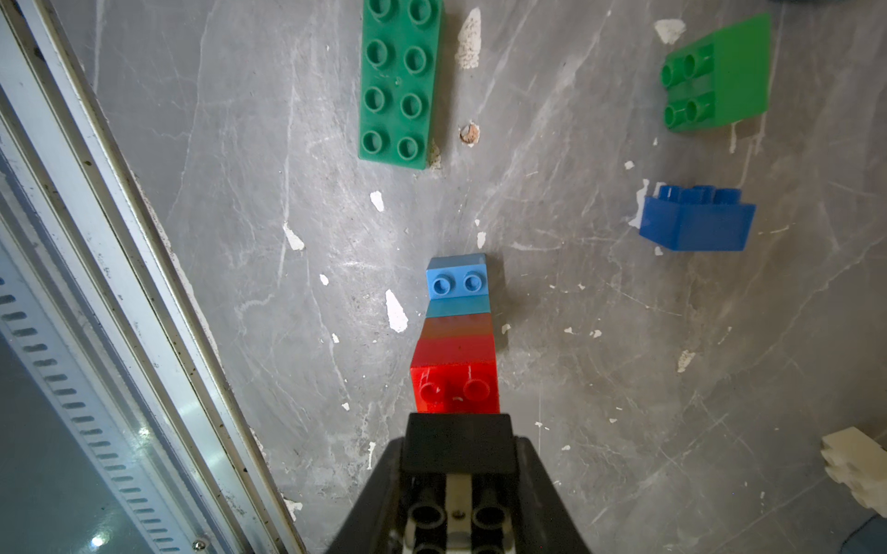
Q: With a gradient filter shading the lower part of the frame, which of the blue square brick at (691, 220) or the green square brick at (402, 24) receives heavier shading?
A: the blue square brick
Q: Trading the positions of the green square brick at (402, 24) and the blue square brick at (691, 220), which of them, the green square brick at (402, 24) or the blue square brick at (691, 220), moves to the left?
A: the blue square brick
